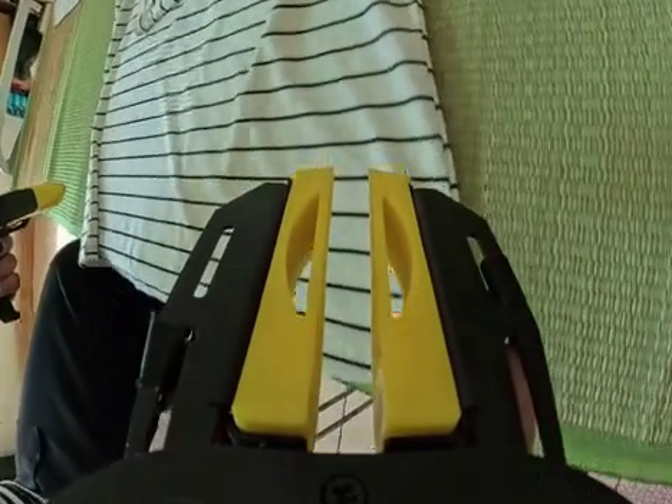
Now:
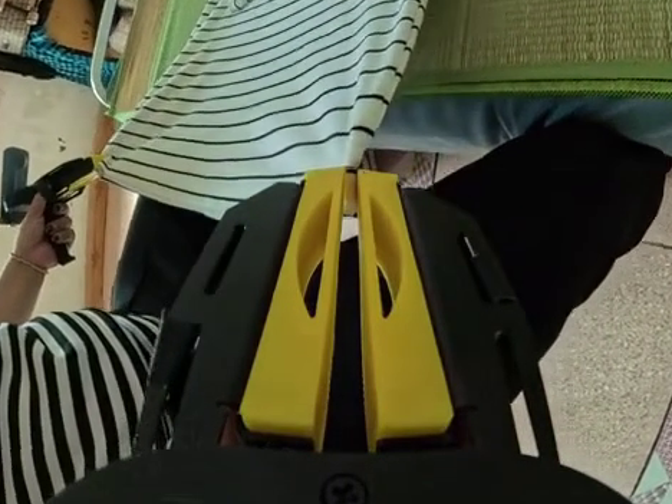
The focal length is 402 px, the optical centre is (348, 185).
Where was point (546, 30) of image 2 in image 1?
hidden
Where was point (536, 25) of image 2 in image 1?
hidden
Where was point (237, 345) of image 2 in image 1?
on the gripper
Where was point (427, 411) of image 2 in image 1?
on the gripper
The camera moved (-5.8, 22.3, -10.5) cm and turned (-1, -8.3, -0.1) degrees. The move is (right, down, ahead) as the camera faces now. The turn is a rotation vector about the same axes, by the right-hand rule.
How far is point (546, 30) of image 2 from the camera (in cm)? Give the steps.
In image 1: hidden, so can't triangulate
Depth ≈ 30.9 cm
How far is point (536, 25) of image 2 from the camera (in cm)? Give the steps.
In image 1: hidden, so can't triangulate
Depth ≈ 31.6 cm
